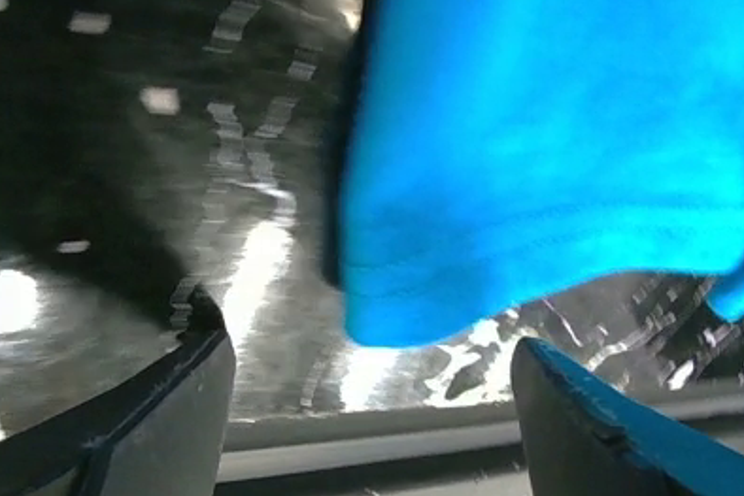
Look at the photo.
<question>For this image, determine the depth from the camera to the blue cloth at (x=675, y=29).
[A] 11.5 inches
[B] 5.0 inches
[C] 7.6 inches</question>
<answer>B</answer>
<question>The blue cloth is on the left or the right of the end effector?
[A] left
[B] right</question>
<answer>B</answer>
